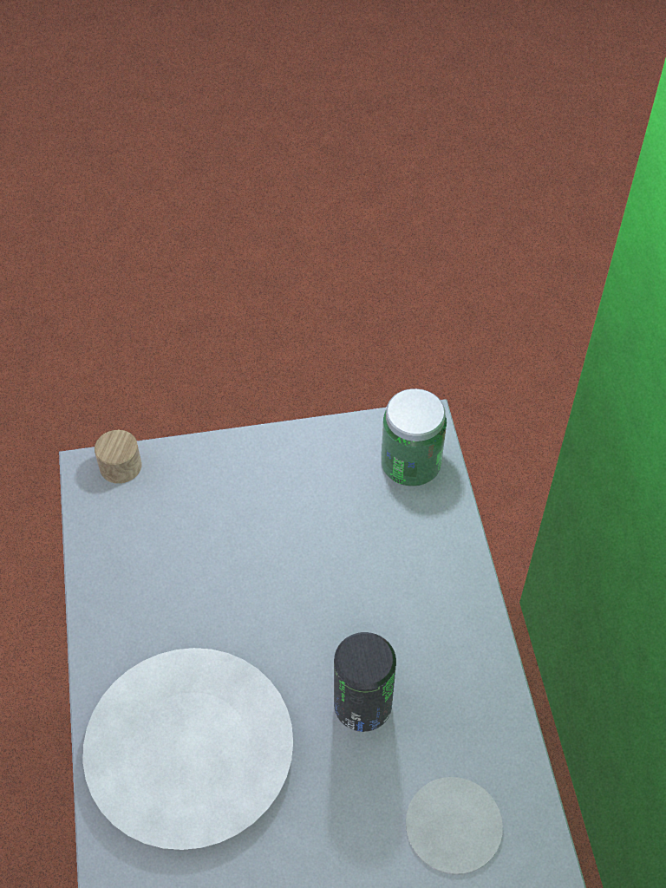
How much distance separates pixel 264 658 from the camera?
1.387 m

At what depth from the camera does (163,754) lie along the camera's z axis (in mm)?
1315

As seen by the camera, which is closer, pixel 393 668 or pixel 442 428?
pixel 393 668

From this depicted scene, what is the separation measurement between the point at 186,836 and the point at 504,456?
50.24 inches

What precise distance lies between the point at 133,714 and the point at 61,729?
75.5cm

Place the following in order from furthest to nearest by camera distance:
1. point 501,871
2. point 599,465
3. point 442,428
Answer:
point 599,465 → point 442,428 → point 501,871

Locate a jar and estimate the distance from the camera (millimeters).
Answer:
(413, 437), 1441 millimeters

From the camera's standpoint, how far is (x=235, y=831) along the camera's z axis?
49.34 inches

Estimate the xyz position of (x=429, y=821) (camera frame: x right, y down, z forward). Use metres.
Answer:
(0.103, 0.404, 1.272)

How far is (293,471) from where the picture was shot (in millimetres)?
1541

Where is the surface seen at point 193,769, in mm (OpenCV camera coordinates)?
(-153, 357, 1305)

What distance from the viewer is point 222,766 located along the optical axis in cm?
130.7

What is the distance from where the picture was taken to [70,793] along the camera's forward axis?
1966 millimetres

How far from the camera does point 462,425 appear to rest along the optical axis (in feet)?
7.900

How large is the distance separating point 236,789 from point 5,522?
113.5 centimetres

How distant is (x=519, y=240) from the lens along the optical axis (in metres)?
2.714

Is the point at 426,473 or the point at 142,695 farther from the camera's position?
the point at 426,473

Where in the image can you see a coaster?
[453, 825]

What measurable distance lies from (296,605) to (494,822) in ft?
1.116
